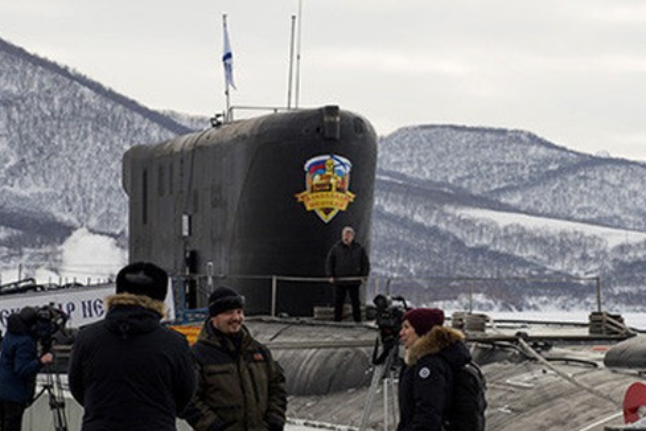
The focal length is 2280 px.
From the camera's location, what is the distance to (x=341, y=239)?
110 feet

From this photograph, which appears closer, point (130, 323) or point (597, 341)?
point (130, 323)

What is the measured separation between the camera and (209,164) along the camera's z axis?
35623 mm

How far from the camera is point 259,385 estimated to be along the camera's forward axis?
553 inches

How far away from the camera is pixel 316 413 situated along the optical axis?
29534mm

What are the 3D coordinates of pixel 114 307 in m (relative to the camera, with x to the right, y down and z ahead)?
(-1.13, 0.50, 12.39)

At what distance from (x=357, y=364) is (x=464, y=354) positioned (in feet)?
58.3

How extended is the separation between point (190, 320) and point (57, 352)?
4.27 metres

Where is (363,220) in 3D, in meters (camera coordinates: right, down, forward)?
(0.62, 0.07, 34.65)

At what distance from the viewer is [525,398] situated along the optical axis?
2634 centimetres

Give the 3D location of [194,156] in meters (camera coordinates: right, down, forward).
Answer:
(-2.02, -0.92, 36.24)

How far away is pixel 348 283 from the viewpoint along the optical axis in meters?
33.0

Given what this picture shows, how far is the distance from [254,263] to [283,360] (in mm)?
2580

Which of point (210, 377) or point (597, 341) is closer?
point (210, 377)

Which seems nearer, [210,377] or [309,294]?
[210,377]

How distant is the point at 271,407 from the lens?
46.2 ft

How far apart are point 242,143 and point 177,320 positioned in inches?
112

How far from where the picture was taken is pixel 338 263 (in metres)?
32.3

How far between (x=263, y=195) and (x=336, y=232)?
1276 millimetres

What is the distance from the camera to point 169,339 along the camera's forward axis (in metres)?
12.3

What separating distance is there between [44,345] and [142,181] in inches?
537
